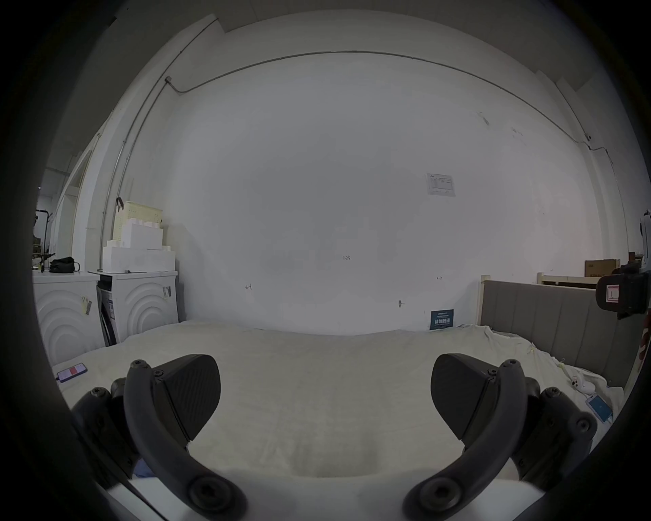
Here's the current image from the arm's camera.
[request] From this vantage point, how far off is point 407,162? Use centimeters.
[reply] 114.1 centimeters
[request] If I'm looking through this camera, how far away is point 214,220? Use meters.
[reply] 1.258 meters
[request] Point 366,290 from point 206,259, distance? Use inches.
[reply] 45.3 inches
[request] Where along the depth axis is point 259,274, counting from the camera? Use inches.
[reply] 47.7 inches
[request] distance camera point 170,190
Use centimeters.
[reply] 132.1 centimeters
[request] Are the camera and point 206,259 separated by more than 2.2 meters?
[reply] Nope
